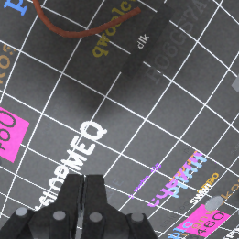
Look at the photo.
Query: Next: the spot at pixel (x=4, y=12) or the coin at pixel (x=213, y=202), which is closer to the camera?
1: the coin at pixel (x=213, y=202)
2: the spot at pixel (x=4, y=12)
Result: 2
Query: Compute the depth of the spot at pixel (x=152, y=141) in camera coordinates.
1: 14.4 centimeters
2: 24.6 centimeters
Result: 1
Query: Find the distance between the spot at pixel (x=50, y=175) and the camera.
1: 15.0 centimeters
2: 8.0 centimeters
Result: 1
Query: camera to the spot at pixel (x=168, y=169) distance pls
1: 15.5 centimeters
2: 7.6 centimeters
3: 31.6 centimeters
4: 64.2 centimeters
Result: 1
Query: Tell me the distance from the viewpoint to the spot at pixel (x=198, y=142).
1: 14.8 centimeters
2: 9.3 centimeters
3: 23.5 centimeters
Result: 1
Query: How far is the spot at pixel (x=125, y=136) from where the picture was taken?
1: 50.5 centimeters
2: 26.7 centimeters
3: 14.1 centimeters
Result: 3
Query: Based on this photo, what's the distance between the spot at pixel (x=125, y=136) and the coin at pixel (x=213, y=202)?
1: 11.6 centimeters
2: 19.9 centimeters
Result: 1
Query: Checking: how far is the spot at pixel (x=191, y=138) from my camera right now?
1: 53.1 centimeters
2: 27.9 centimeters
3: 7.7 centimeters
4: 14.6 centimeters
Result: 4
